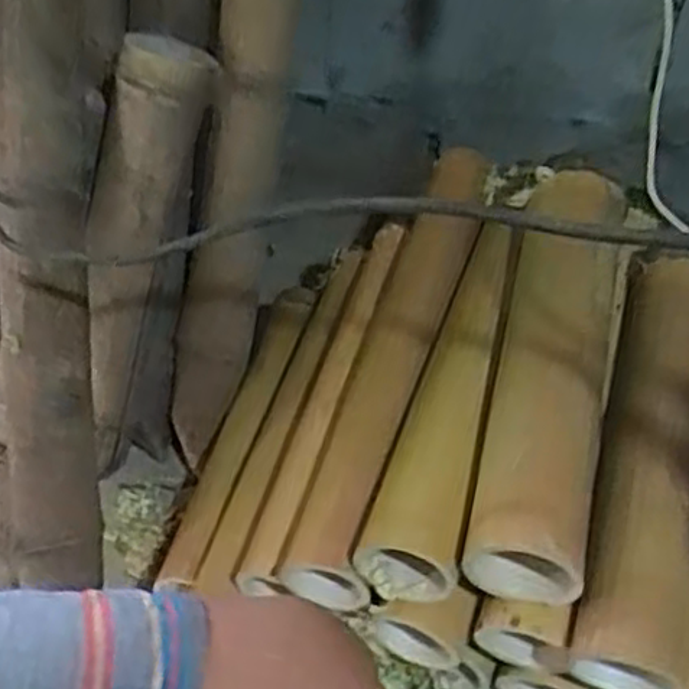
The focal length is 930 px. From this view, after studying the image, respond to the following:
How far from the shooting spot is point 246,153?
2.488 ft

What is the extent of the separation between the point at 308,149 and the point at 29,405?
55.3 cm

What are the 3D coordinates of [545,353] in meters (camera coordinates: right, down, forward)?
(0.135, 0.006, 0.637)

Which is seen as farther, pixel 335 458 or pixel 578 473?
pixel 335 458

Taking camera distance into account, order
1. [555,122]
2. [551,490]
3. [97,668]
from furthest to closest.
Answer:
[555,122] > [551,490] > [97,668]

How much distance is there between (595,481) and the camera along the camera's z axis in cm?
62.7

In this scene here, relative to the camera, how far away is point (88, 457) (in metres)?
0.74

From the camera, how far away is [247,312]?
0.85 metres

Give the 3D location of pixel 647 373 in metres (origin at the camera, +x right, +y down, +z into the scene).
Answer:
(0.213, 0.021, 0.665)

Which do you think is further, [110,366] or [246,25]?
[110,366]

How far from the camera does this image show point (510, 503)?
576 millimetres

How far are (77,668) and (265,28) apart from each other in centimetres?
47.1

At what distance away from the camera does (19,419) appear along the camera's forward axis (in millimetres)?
743

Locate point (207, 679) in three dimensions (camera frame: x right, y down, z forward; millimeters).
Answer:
(-64, 157, 432)

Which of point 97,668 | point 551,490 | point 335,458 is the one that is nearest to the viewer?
point 97,668

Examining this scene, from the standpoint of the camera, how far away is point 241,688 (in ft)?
1.42

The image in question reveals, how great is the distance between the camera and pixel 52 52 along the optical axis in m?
0.64

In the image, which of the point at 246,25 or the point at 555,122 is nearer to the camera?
the point at 246,25

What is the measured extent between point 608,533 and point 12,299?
1.520 ft

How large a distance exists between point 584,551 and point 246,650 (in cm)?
25.6

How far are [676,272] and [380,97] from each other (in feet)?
1.53

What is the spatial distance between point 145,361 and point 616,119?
26.14 inches

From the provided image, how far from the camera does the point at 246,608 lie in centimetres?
47.3
